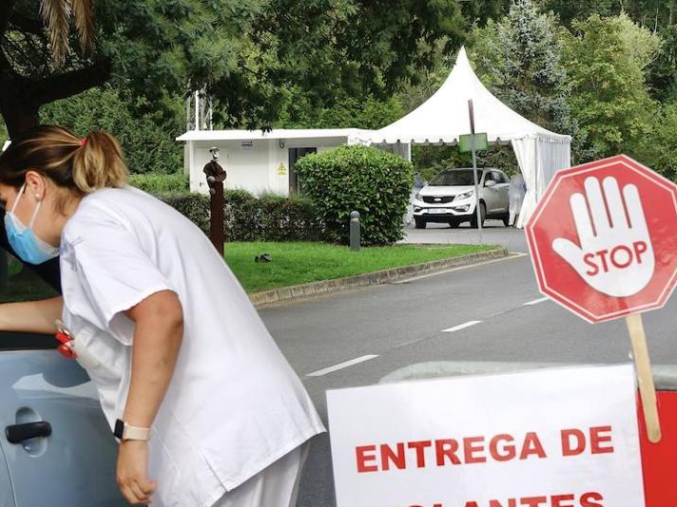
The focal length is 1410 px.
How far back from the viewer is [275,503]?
318 cm

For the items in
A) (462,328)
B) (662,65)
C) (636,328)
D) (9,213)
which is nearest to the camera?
(636,328)

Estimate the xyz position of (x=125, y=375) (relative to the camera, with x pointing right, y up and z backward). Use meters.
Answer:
(-0.46, -0.26, -3.05)

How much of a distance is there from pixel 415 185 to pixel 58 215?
41.5m

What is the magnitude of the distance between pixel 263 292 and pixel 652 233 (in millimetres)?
15161

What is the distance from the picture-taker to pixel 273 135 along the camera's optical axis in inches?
1981

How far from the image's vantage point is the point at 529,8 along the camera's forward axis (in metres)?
56.5

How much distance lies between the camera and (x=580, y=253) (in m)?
2.81

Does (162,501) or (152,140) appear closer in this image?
(162,501)

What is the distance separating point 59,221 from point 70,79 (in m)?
16.3

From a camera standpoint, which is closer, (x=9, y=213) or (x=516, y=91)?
(x=9, y=213)

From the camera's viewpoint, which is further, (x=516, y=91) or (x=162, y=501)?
(x=516, y=91)

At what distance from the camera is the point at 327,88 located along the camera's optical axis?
2098cm

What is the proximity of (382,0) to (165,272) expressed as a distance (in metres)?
17.3

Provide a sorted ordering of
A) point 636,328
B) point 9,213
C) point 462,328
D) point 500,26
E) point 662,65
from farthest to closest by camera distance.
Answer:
point 662,65 → point 500,26 → point 462,328 → point 9,213 → point 636,328

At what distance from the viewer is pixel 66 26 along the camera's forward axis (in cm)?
1644

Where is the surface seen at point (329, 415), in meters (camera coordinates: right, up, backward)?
(-0.02, -0.34, -2.92)

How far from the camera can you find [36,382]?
322cm

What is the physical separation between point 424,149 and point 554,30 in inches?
340

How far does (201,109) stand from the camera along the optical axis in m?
58.5

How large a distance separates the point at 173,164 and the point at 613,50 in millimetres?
20187

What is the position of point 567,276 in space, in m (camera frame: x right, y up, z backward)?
(0.46, -0.05, -2.82)

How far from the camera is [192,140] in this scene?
52.9 m
